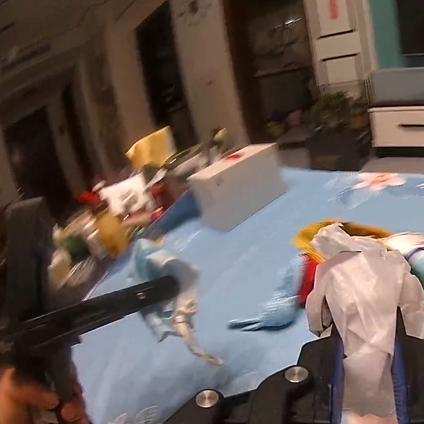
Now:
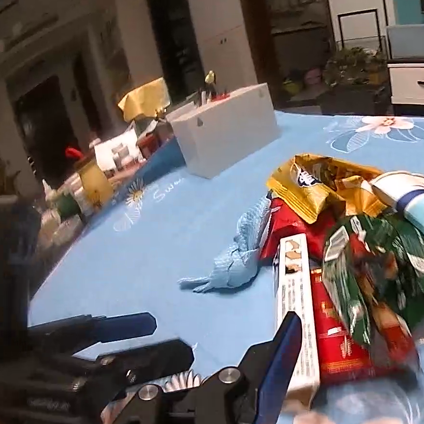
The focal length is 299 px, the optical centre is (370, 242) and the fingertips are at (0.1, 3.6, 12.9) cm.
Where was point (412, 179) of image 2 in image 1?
[413, 239]
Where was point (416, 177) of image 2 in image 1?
[416, 236]
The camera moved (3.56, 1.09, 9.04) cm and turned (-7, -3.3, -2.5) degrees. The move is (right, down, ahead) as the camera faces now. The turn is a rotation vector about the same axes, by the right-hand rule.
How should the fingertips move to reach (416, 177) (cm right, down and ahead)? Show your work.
Same point in image 1: (416, 236)
Lens distortion: too large to triangulate
Estimated depth ≈ 26.6 cm
Right of the camera ≈ 4.2 cm
Down from the camera ≈ -5.9 cm
From the fingertips = (right, down, depth) - fingertips = (4.2, -5.9, 26.6) - (0.1, 3.6, 12.9) = (4.1, -9.5, 13.7) cm
Between the fingers? no
